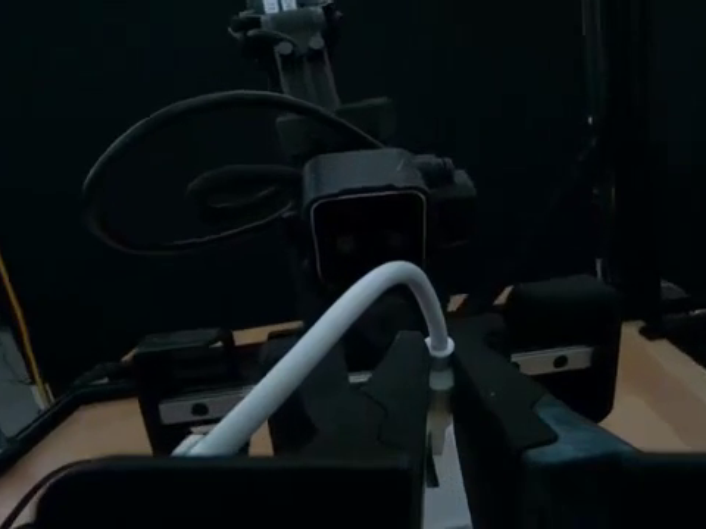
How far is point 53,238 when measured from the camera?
114.9 centimetres

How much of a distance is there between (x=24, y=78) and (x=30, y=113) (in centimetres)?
7.3

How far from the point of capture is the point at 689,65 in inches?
23.78

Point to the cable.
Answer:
(341, 326)

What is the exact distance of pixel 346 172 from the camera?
0.182 metres

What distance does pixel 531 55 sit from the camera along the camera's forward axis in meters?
0.843

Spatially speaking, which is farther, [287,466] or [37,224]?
[37,224]

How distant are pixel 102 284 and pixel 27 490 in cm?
76.0

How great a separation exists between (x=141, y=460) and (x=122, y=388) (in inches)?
25.18

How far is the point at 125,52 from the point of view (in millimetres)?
1018

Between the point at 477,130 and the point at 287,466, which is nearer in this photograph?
the point at 287,466

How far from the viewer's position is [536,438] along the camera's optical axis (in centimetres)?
5.8

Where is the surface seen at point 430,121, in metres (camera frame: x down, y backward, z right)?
(-0.272, -0.900, 0.148)

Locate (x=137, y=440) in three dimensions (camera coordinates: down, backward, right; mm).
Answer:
(180, -498, -219)

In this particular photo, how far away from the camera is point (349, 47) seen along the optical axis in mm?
900

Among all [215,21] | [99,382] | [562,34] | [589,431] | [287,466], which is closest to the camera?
[287,466]

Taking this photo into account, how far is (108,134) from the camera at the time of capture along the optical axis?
1.063m

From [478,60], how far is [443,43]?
73 millimetres
